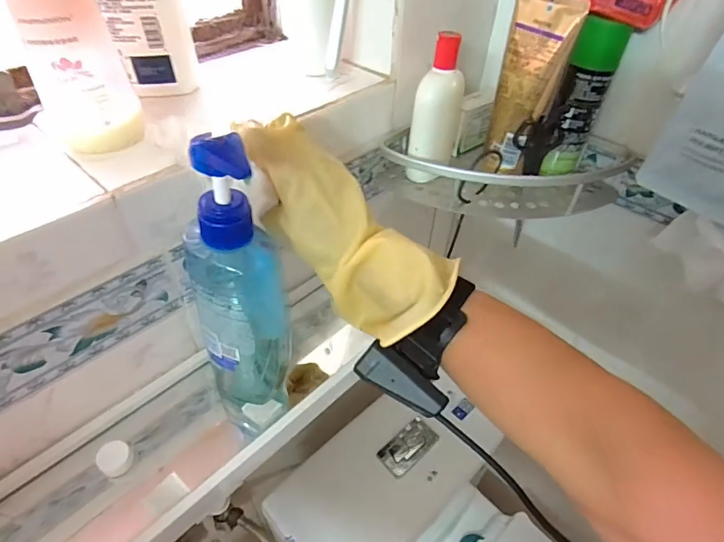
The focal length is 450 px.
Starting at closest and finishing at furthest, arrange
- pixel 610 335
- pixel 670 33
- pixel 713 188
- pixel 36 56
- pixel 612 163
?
pixel 36 56 → pixel 713 188 → pixel 670 33 → pixel 612 163 → pixel 610 335

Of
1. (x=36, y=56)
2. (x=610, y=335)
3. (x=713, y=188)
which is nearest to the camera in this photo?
(x=36, y=56)

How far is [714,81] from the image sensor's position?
0.352 m

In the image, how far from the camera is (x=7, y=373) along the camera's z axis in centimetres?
32.3

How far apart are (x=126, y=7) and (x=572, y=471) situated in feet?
1.578

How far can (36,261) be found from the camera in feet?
0.989

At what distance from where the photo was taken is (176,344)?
427 mm

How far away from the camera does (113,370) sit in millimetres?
391

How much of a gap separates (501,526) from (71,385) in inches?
32.56

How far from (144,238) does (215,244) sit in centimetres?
8.3

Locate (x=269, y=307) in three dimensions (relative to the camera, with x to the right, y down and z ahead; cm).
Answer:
(-7.6, 3.0, 36.7)

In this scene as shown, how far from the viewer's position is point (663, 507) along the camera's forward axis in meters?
0.218

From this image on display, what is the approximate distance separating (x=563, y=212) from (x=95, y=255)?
45.3cm

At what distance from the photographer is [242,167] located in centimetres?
24.7

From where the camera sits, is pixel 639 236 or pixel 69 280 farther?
pixel 639 236

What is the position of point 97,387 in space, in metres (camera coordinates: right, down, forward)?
(-0.227, 0.100, 0.386)

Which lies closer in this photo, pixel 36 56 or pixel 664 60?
pixel 36 56

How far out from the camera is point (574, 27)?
1.351 ft

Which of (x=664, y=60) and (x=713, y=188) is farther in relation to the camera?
(x=664, y=60)

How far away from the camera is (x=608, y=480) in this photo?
9.57 inches

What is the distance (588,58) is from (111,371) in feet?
1.803

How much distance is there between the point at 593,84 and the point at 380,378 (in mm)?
381

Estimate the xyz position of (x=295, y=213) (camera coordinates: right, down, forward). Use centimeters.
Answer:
(-5.1, -4.4, 34.1)
